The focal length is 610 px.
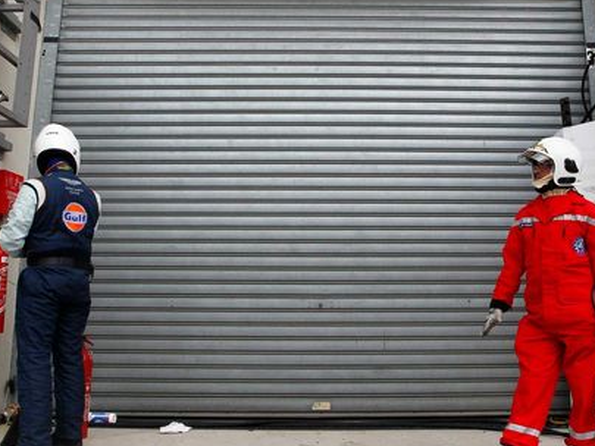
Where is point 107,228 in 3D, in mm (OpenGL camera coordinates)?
(-1549, -36, -5139)

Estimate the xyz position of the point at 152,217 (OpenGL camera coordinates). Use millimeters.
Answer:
(-1195, 48, -5146)

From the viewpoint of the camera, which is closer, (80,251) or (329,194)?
(80,251)

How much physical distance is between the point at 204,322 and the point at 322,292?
38.2 inches

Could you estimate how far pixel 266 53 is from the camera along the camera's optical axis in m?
5.31

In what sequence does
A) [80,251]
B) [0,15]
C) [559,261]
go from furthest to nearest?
[0,15] → [80,251] → [559,261]

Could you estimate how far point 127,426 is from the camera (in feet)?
15.5

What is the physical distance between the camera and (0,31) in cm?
482

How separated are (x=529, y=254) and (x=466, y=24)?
2788mm

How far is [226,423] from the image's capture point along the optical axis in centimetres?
472

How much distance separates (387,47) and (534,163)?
2375 millimetres

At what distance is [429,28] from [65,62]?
321cm

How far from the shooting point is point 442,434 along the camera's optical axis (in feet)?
14.3

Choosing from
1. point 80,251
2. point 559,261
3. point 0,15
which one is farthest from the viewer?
point 0,15

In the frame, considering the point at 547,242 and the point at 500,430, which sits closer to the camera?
the point at 547,242

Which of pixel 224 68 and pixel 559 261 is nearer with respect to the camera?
pixel 559 261

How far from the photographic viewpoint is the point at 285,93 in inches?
207

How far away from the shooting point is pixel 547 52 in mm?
5167

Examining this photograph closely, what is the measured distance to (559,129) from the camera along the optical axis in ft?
16.4

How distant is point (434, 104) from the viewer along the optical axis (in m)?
5.13

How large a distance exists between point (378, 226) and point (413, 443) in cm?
172

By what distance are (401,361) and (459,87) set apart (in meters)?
2.37

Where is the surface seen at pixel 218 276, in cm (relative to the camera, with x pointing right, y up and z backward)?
(-64, -43, -503)
